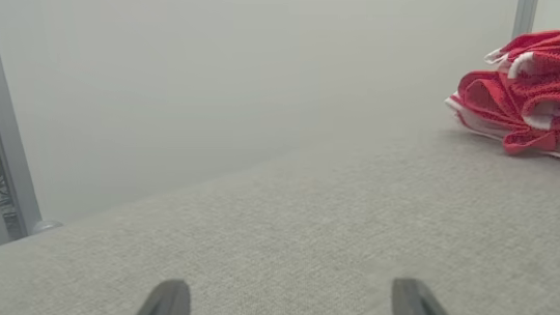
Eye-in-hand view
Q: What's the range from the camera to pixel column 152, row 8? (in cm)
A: 58.4 centimeters
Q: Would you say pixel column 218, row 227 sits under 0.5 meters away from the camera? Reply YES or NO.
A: YES
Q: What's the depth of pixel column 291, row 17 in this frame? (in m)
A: 0.696 meters
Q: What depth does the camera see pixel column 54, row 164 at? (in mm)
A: 563 millimeters
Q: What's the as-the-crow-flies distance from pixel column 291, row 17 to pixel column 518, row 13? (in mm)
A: 538 millimeters
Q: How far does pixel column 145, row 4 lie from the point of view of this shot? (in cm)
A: 57.9 centimeters
